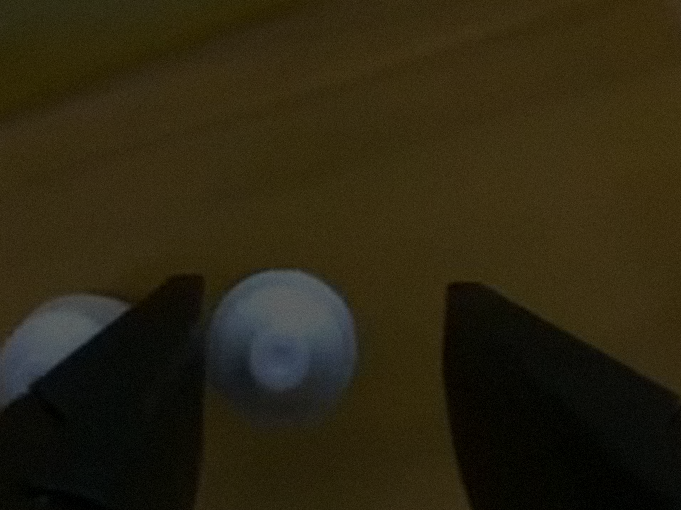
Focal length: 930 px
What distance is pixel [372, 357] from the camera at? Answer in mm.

141 millimeters

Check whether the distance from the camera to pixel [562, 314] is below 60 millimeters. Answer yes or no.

no

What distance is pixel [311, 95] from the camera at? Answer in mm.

142 millimeters

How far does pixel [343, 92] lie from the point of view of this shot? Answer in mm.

142 millimeters

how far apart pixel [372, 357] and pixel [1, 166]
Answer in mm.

64 millimeters

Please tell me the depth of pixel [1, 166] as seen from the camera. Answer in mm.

139 millimeters

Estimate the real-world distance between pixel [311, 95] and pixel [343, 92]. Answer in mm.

5 millimeters

